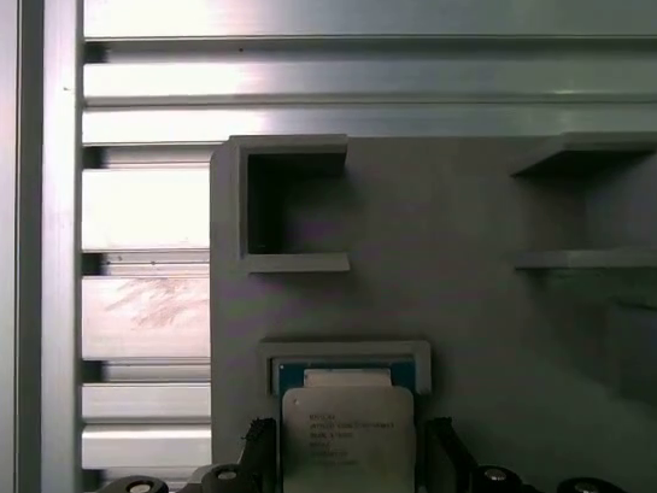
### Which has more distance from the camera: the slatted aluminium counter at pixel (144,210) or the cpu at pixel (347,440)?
the slatted aluminium counter

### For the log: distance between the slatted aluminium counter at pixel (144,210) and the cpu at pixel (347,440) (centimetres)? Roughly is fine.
approx. 11 centimeters

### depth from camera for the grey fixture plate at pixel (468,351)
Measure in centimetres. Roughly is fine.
approx. 17 centimeters

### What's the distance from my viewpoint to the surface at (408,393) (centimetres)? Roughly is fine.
approx. 15 centimeters

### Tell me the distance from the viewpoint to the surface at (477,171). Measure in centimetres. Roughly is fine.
approx. 17 centimeters

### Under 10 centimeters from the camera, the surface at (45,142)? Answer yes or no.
no

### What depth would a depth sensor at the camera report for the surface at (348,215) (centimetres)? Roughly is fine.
approx. 17 centimeters

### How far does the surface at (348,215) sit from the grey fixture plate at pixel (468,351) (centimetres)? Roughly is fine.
approx. 6 centimeters

